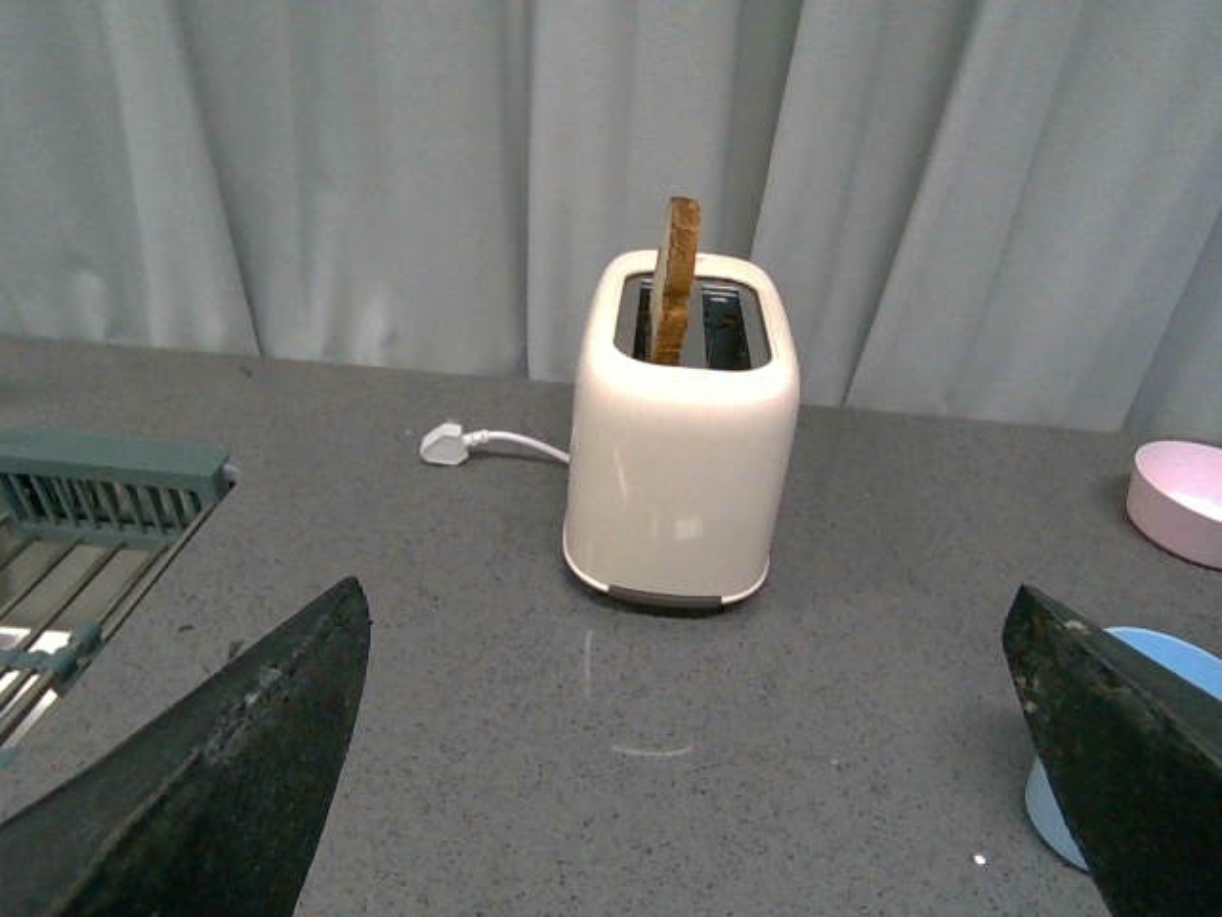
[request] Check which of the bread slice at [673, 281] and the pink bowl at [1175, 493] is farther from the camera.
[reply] Looks like the pink bowl.
